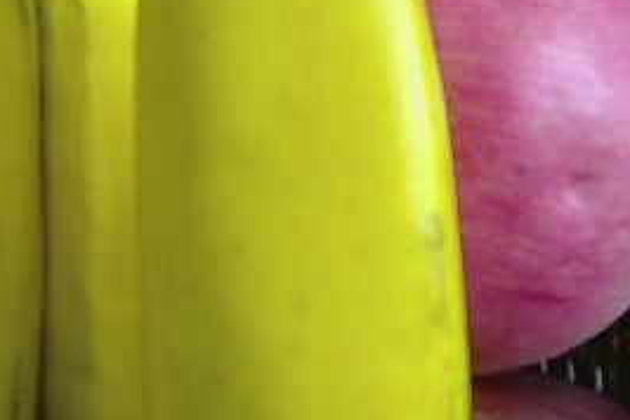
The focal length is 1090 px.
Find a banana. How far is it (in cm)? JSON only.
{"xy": [298, 218], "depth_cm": 10.5}
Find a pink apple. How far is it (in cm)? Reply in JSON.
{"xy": [560, 76], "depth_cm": 16.1}
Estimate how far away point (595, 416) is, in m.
0.189
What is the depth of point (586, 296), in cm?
16.9
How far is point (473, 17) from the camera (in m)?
0.163
